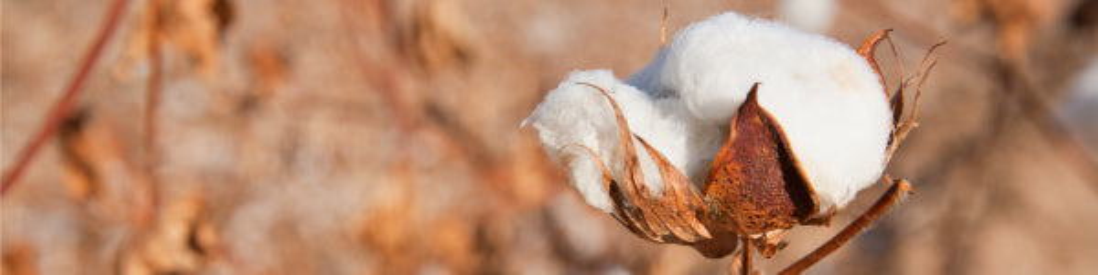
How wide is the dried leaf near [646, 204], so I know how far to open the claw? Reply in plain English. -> Around 0.017 m, I'd say.
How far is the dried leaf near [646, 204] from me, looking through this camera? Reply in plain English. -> It's about 0.237 m away.
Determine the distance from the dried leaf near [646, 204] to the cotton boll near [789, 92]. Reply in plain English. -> roughly 0.038 m
